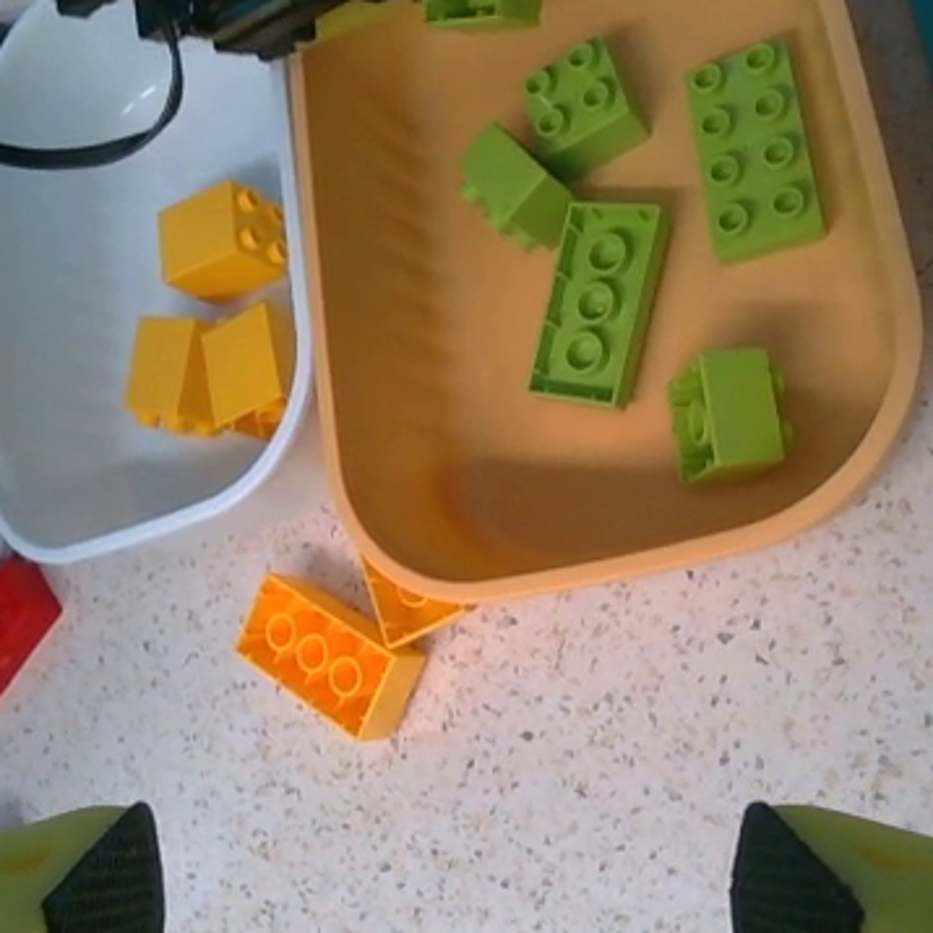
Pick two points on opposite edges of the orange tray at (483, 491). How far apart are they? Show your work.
Physical size ≈ 16.4 cm
Edges: (310, 266), (882, 152)
Apparent size = √((882 - 310)² + (266 - 152)²) = 583 px
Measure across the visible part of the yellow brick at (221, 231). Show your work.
Physical size ≈ 4.4 cm
Edges: (218, 186), (227, 298)
Apparent size = √((227 - 218)² + (298 - 186)²) = 112 px
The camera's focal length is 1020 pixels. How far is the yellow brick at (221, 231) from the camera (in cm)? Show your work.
Distance from the camera = focal length · physical size / apparent size = 1020 · 4.4 / 112 = 40.1 cm
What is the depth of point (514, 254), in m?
0.351
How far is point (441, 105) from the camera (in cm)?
37.7
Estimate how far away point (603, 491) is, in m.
0.320
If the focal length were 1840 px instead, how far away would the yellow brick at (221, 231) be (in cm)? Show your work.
Distance from the camera = focal length · physical size / apparent size = 1840 · 4.4 / 112 = 72.3 cm
